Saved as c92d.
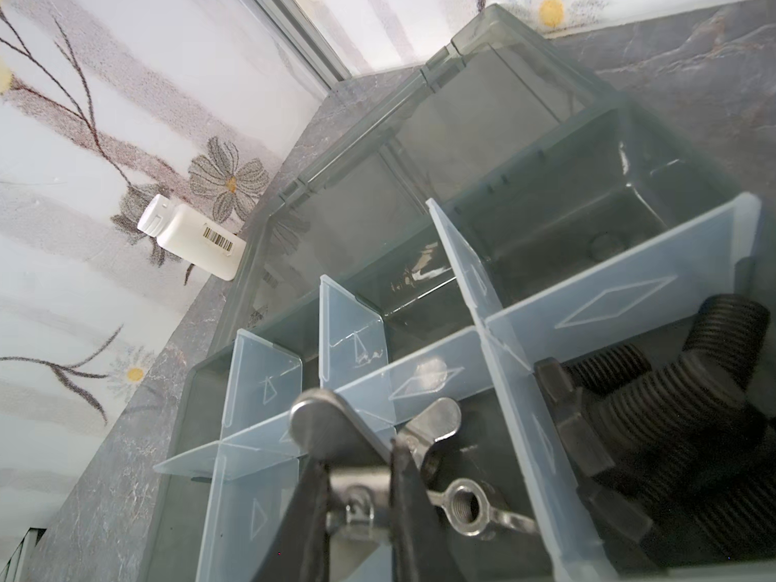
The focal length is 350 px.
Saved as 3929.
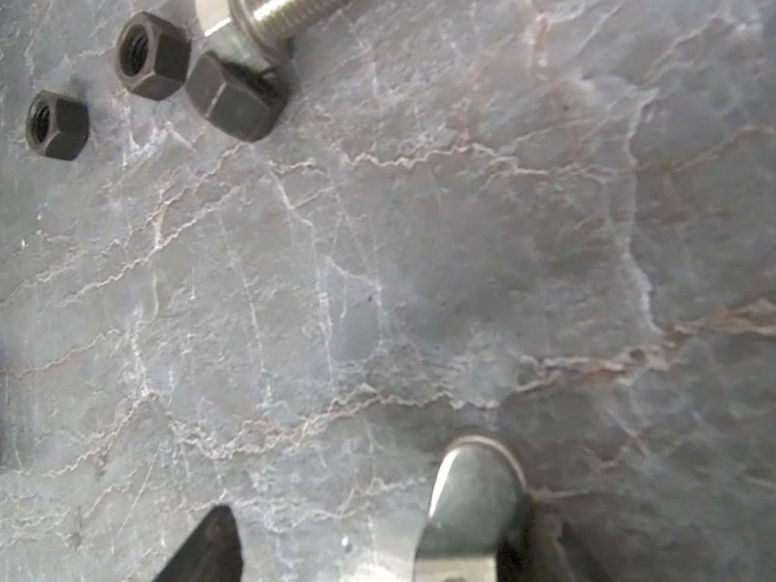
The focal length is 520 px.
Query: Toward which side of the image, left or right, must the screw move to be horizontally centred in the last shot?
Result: right
